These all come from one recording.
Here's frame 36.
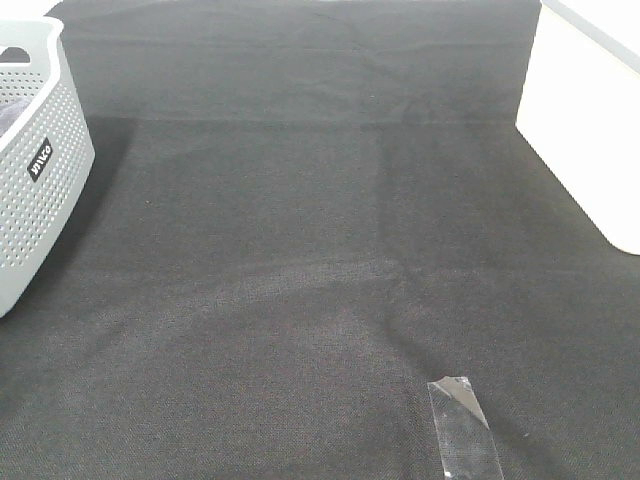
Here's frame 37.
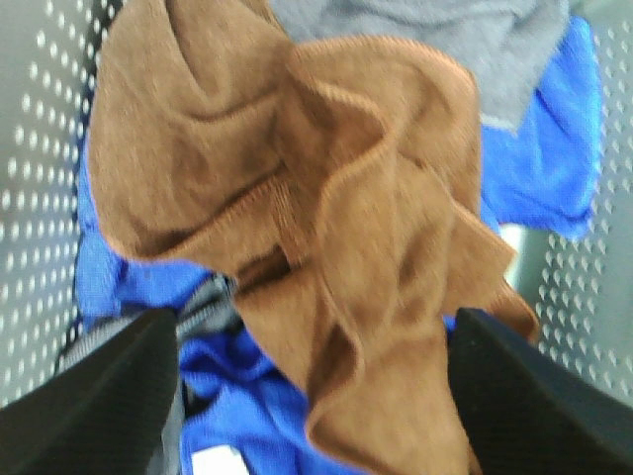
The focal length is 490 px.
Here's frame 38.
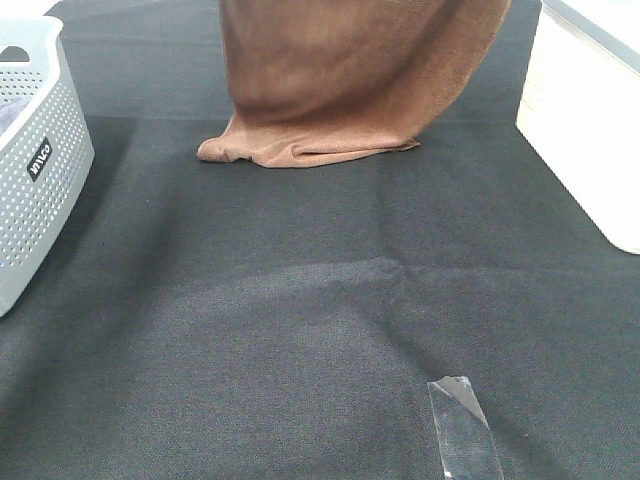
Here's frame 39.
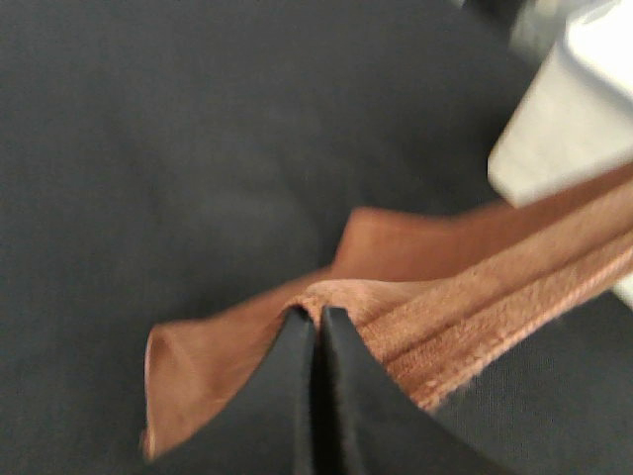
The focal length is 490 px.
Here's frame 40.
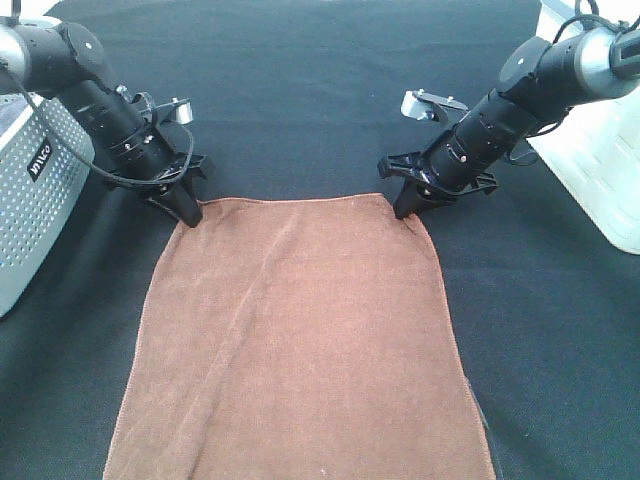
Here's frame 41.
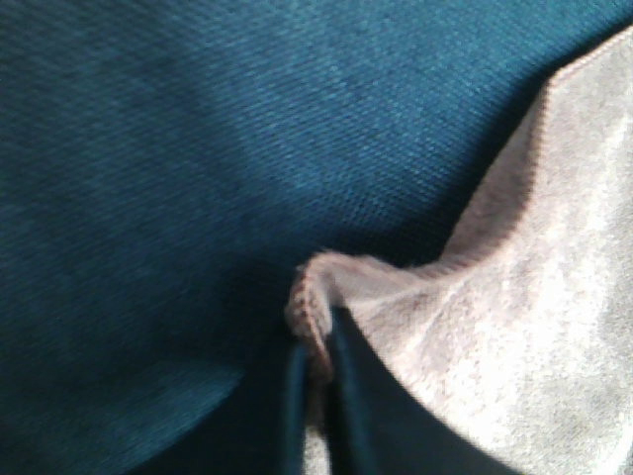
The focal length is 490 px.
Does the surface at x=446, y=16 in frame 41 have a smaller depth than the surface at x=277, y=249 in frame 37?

Yes.

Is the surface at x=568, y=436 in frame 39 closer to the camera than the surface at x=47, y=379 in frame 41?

No.

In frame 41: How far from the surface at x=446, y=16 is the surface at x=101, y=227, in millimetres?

89

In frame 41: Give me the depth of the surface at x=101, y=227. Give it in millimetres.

95

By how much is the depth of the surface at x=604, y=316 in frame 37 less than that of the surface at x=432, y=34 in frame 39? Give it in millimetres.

564

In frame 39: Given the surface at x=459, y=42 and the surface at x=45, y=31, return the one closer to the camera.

surface at x=45, y=31

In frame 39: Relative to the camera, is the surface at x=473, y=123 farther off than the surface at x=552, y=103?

Yes.

